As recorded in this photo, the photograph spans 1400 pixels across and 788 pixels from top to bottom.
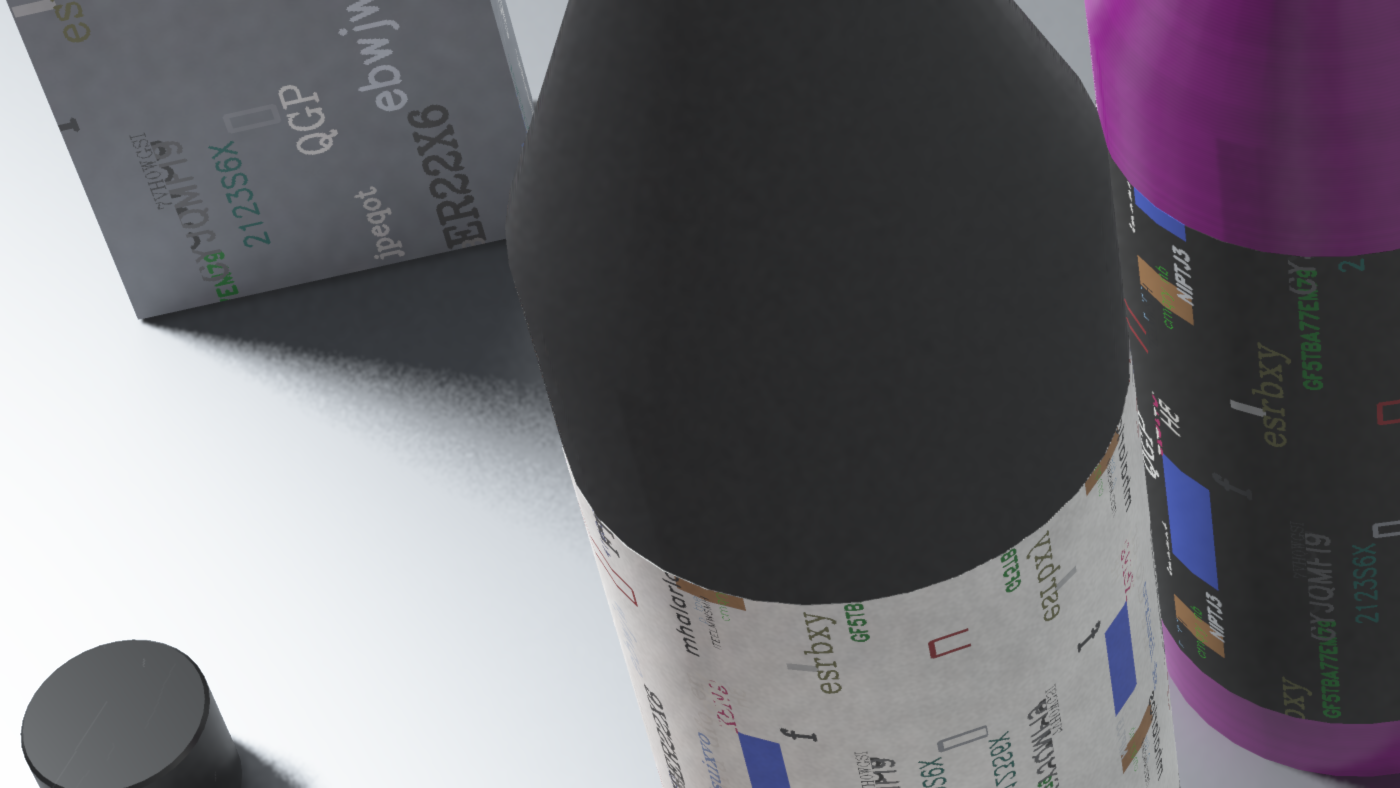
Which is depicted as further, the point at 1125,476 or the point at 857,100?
the point at 1125,476

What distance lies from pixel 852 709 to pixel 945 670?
0.01 meters

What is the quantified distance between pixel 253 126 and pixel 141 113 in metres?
0.02

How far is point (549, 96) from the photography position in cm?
44.2

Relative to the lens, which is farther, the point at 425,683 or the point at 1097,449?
the point at 425,683

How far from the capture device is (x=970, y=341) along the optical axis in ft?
1.42

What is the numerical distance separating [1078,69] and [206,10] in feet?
0.58

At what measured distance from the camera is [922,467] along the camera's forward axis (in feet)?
1.45

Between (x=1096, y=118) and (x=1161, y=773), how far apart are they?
11.7 centimetres

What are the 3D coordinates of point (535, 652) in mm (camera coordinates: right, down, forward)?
(-29, 46, 655)

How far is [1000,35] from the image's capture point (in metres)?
0.43

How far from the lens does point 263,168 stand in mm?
700

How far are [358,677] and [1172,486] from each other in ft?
0.53

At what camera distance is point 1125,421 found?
47.5 centimetres

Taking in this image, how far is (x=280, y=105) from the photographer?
68.9cm

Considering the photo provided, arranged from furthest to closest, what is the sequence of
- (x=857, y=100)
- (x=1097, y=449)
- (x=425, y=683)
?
(x=425, y=683) → (x=1097, y=449) → (x=857, y=100)

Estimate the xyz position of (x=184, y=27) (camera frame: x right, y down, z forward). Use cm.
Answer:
(-9.4, -6.7, 67.2)

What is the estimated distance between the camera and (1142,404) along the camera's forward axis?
57.4 centimetres

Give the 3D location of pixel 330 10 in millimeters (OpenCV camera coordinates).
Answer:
(-68, -70, 674)

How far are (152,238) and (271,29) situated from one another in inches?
2.26

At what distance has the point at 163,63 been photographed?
0.68 meters

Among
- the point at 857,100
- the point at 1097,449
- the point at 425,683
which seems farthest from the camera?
the point at 425,683
